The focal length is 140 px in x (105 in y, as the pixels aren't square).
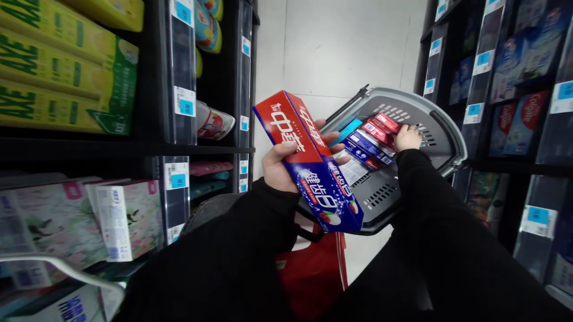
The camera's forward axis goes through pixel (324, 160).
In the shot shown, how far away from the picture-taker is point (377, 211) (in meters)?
0.426

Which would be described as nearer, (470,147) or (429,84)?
(470,147)

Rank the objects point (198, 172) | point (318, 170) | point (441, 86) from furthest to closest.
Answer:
point (441, 86) > point (198, 172) > point (318, 170)

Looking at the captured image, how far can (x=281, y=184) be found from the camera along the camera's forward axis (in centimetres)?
18.4

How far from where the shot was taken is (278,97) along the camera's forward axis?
0.155m

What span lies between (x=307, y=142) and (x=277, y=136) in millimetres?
39

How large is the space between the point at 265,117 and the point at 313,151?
0.079m

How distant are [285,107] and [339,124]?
0.234m

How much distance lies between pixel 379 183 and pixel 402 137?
243 mm

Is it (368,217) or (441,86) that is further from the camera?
(441,86)

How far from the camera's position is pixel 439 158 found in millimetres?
440

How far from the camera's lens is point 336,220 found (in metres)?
0.171

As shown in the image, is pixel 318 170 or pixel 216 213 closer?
pixel 318 170

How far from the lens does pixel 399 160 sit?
393 millimetres

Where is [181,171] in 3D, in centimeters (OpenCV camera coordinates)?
(-34.1, 3.6, 34.2)

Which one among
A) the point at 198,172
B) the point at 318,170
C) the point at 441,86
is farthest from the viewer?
the point at 441,86

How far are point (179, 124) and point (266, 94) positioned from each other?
0.483 metres

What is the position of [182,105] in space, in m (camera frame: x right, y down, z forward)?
(-0.331, -0.168, 0.333)

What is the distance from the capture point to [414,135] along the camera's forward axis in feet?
1.427

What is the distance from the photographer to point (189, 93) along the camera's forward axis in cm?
33.8

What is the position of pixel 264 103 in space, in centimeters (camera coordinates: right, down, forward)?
(-6.8, -8.4, 16.3)

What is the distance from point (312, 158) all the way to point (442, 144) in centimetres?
45.6

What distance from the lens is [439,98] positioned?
24.61 inches
